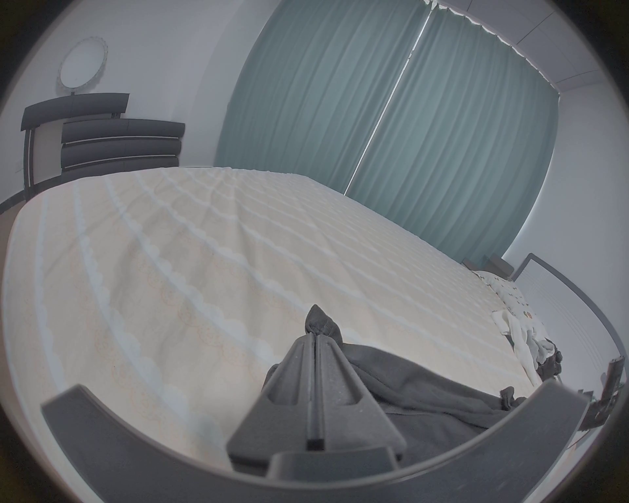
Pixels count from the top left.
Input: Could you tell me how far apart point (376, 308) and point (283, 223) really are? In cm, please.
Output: approximately 25.1cm
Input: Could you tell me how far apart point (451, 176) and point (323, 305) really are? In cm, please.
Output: approximately 161.1cm
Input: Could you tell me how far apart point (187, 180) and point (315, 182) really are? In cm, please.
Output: approximately 86.9cm
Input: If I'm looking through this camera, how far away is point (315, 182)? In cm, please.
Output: approximately 110.7cm
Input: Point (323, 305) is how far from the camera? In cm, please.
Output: approximately 21.3cm
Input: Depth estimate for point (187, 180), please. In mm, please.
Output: approximately 365mm
